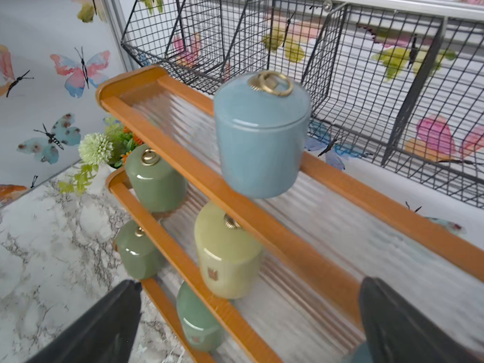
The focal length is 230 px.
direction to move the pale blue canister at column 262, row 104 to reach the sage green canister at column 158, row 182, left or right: left
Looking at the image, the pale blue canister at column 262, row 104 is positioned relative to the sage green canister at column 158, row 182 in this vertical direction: up.
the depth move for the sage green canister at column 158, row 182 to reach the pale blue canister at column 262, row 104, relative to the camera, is closer
